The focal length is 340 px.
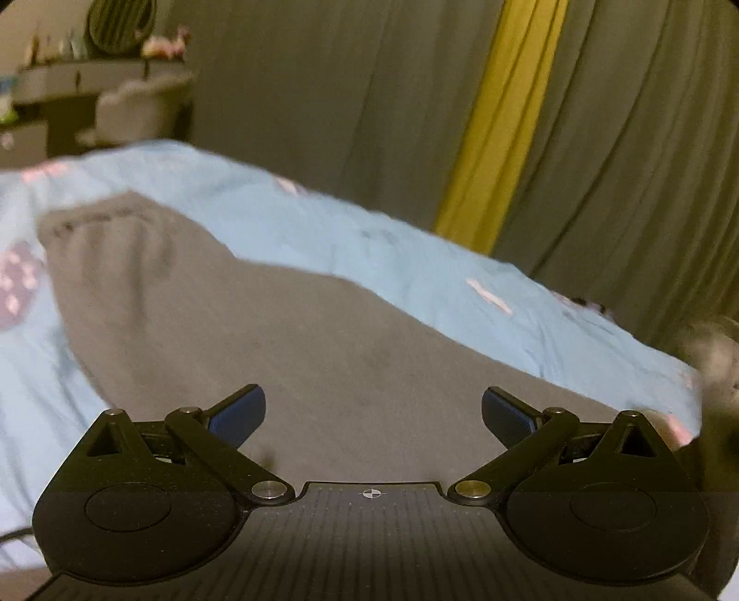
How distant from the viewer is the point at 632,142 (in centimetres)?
91.9

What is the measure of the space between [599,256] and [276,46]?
159.9cm

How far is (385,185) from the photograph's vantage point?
4.229ft

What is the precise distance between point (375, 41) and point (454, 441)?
1351mm

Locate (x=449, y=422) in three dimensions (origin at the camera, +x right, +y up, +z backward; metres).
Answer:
(0.059, -0.089, -0.250)

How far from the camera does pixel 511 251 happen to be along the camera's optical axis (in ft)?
4.19

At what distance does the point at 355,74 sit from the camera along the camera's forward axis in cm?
111.5

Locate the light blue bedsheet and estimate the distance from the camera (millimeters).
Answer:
(416,259), 531 millimeters

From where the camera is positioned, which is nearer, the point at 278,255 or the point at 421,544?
the point at 421,544

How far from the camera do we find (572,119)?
3.195ft

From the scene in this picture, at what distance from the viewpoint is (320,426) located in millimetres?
221

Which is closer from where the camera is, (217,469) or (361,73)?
(217,469)

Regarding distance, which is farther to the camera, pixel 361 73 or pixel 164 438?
pixel 361 73

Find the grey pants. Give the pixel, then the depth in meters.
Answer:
(287, 351), 0.265 meters

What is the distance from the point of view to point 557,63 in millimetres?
886

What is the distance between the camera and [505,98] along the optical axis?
39.03 inches

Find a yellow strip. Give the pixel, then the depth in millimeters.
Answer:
[504, 115], 1017 millimeters

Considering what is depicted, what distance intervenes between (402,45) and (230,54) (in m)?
0.83

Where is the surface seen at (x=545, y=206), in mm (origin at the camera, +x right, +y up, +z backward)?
(655, 376, -1158)

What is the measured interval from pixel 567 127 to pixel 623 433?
1.32 m
